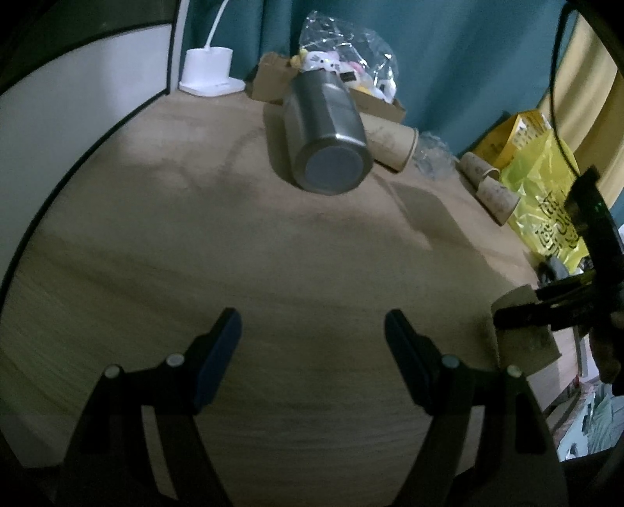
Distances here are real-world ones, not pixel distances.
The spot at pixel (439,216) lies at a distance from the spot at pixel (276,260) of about 9.0 in.
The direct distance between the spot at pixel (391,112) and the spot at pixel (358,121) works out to 7.8 in.
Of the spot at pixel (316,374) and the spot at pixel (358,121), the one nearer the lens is the spot at pixel (316,374).
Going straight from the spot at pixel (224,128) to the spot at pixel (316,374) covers 10.8 in.
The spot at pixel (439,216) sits 11.0 in from the camera.
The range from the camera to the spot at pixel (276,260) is 6.6 in.
